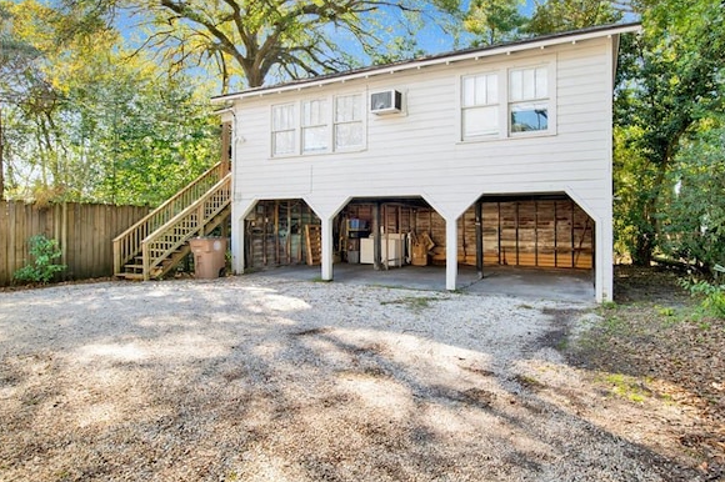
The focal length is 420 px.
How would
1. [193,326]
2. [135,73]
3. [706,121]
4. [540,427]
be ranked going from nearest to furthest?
[540,427], [193,326], [706,121], [135,73]

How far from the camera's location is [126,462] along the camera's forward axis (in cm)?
259

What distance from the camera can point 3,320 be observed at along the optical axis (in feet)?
20.4

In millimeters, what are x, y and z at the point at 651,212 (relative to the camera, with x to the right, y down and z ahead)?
(8507, -828, 12210)

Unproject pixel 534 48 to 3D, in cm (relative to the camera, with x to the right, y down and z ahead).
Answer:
(320, -360, 773)

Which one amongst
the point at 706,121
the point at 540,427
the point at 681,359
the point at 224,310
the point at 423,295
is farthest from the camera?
the point at 706,121

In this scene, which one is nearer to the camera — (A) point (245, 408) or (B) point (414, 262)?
(A) point (245, 408)

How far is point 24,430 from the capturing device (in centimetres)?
299

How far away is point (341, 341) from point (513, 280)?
673cm

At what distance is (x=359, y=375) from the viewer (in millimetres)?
4073

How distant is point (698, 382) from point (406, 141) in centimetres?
683

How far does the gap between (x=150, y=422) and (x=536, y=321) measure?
5.27 meters

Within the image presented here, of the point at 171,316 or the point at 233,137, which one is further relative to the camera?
the point at 233,137

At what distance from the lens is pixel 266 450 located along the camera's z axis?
271 cm

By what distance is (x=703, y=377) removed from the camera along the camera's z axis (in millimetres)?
3921

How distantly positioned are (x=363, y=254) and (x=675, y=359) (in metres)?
10.7

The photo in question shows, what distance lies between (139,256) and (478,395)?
396 inches

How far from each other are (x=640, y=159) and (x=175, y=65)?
17.6 metres

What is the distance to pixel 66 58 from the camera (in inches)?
560

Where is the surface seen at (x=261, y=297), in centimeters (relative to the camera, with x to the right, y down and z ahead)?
(-191, 108, 817)

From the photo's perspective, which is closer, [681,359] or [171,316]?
[681,359]

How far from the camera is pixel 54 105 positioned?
14.9 m

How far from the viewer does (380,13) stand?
59.6 ft
